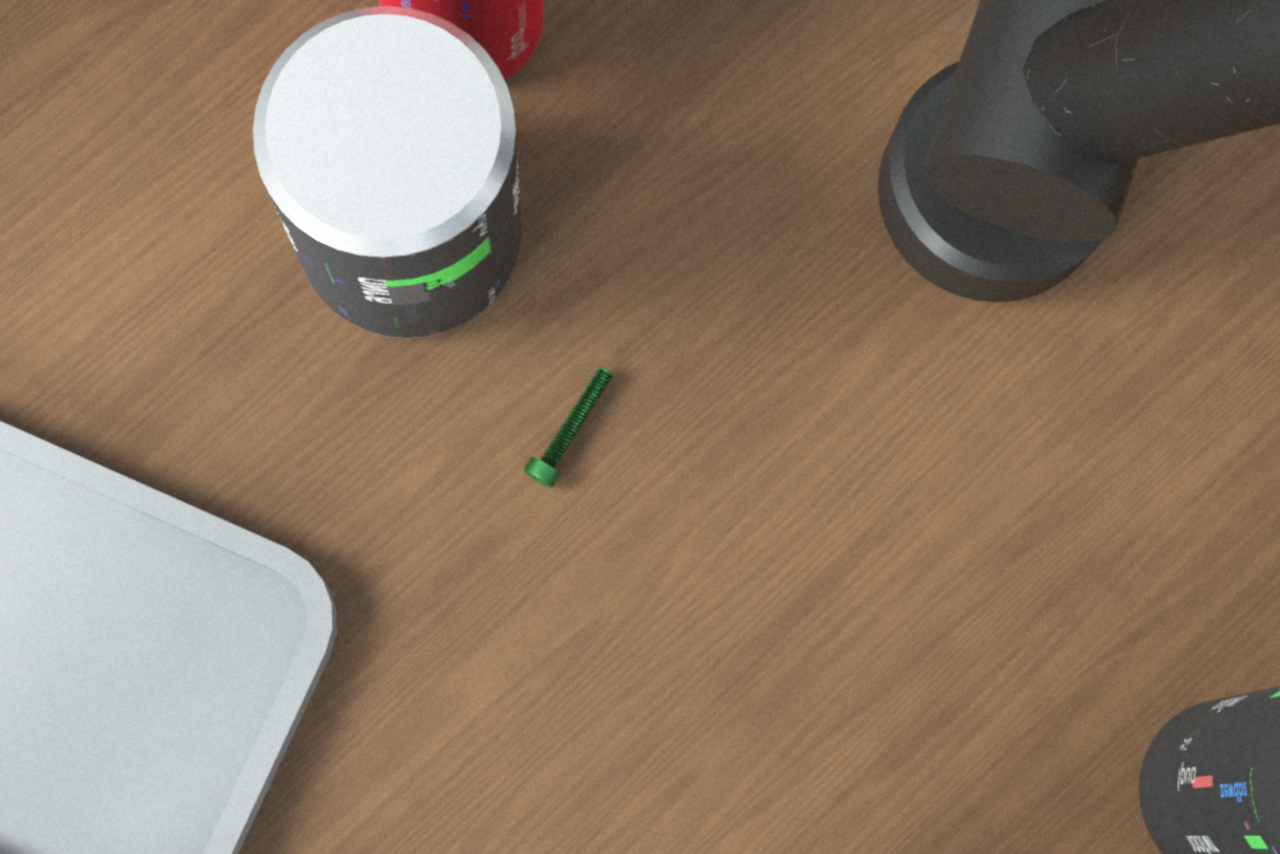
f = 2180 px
**Say the depth of the can @ [393, 169].**
24.0 inches

**Is the camera more than 48 inches away from the bolt @ [567, 431]?**
no

**Is pixel [1063, 32] nearer the camera than pixel [331, 439], or is it the reverse?**
pixel [1063, 32]

**How far are the bolt @ [567, 431] and pixel [176, 509] from each other?**
5.0 inches

